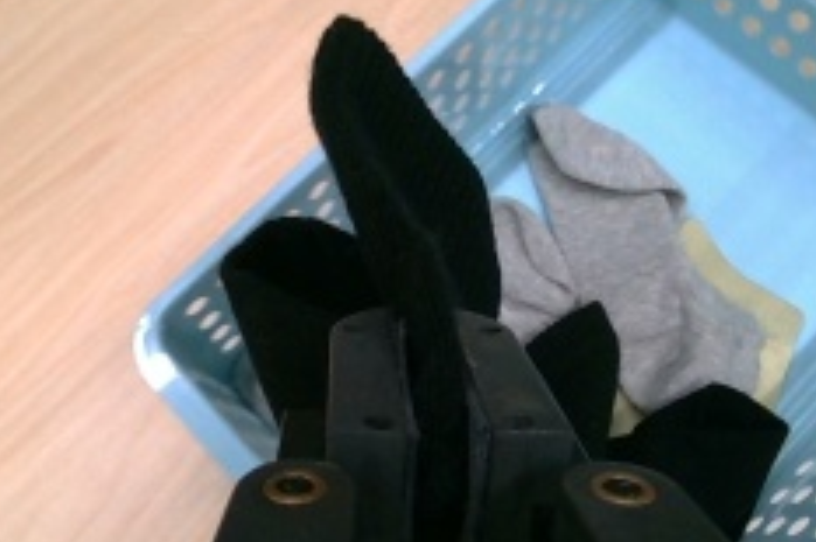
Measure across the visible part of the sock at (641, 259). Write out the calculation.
Physical span ≈ 12.9 cm
Endpoints: (567, 110), (703, 382)
Apparent span = √((703 - 567)² + (382 - 110)²) = 304 px
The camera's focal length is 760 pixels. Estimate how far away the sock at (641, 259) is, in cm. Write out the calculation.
Depth = focal length · physical span / apparent span = 760 · 12.9 / 304 = 32.2 cm
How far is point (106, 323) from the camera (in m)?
0.34
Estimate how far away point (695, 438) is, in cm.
27.0
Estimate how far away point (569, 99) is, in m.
0.34
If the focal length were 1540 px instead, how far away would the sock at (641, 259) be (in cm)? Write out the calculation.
Depth = focal length · physical span / apparent span = 1540 · 12.9 / 304 = 65.3 cm
